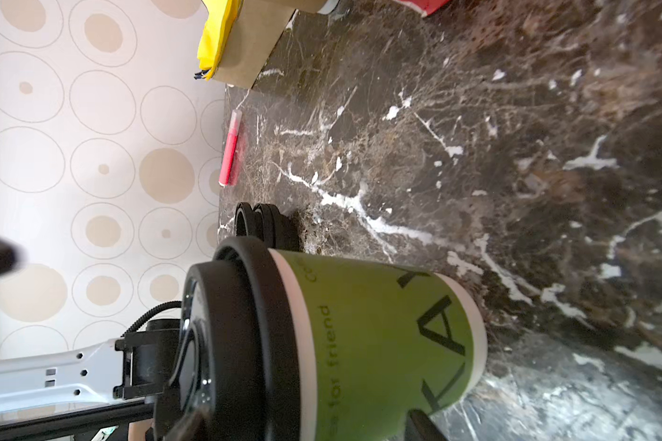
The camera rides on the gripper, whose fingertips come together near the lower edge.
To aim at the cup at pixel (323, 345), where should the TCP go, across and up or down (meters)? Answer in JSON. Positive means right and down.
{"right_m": 0.005, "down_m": -0.021}

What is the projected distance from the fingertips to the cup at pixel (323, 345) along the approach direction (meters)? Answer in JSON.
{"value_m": 0.011}

